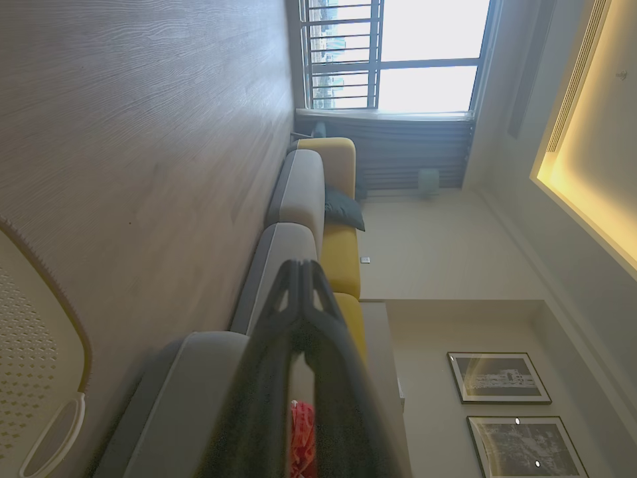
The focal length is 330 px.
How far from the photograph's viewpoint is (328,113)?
3.623 meters

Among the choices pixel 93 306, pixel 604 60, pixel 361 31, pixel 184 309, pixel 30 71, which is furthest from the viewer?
pixel 361 31

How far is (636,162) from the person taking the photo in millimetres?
2477

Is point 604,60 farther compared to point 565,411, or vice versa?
point 604,60

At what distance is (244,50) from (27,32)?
139.7 centimetres

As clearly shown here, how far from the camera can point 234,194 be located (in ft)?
5.002

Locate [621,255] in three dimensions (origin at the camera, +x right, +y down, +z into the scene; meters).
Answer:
(2.258, 0.123, 2.401)

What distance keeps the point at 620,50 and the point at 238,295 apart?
3.538 m

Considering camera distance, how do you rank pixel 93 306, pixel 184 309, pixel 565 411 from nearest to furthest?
pixel 93 306
pixel 184 309
pixel 565 411

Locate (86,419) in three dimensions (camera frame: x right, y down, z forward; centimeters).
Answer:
(-45.6, 35.5, 61.7)

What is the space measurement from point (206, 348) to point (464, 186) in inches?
162.09

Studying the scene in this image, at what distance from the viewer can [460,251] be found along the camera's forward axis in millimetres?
3204

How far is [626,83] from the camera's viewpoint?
8.263ft

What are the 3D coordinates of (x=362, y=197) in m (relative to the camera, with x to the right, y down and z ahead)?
(0.514, -0.497, 3.849)

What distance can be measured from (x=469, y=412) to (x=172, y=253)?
2.297 meters

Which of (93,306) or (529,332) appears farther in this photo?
(529,332)

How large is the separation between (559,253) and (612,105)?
4.364ft

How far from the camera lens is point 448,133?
380.7cm

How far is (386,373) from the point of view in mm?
2095

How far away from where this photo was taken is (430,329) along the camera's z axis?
2814mm

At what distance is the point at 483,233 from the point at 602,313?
123.3cm

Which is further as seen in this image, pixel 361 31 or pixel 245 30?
pixel 361 31

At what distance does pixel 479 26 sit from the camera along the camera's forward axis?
11.733 feet
